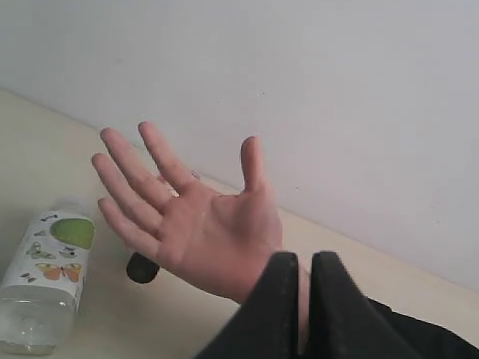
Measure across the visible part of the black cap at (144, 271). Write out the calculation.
True size ≈ 2.9 cm
Opposite edges: (128, 262), (154, 277)
Size in pixels = √((154 − 128)² + (277 − 262)²) = 30 px
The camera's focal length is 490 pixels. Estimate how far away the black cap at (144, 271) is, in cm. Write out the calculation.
Distance from the camera = focal length × true size ÷ size in pixels = 490 × 2.9 ÷ 30 = 47.4 cm
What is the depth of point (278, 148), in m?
0.74
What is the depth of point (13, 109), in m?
0.78
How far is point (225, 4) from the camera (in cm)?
68.8
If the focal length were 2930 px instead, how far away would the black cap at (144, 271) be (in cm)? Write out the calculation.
Distance from the camera = focal length × true size ÷ size in pixels = 2930 × 2.9 ÷ 30 = 283.2 cm
